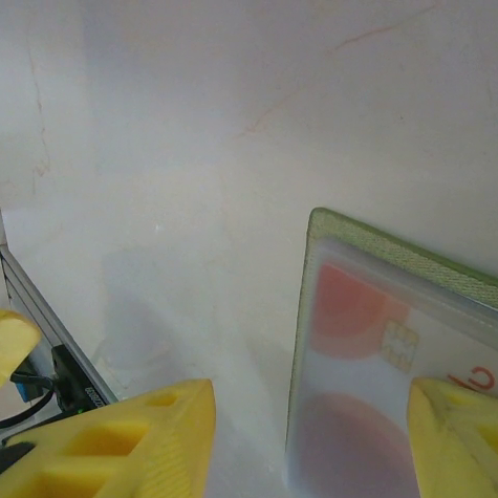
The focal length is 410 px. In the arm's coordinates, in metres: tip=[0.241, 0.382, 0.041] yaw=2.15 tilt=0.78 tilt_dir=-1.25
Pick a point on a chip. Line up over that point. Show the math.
Chip: pixel (399, 344)
Where the gripper would land: (356, 370)
Offset right in the picture ≈ 0.013 m
Offset up in the picture ≈ 0.012 m
Picture right, in the arm's axes = (cos(yaw), sin(yaw)) = (cos(2.15), sin(2.15)) = (-0.547, 0.837)
Picture up, in the arm's axes = (-sin(yaw), cos(yaw)) = (-0.837, -0.547)
Move = offset right × picture right + offset up × picture up = 0.013 × (-0.547, 0.837) + 0.012 × (-0.837, -0.547) = (-0.017, 0.004) m
New position = tip + move = (0.241, 0.382) + (-0.017, 0.004) = (0.224, 0.386) m
Distance to move = √((-0.017)² + 0.004²) = 0.017 m
Lined up before moving (within 0.02 m)? 0.017 < 0.02, so yes
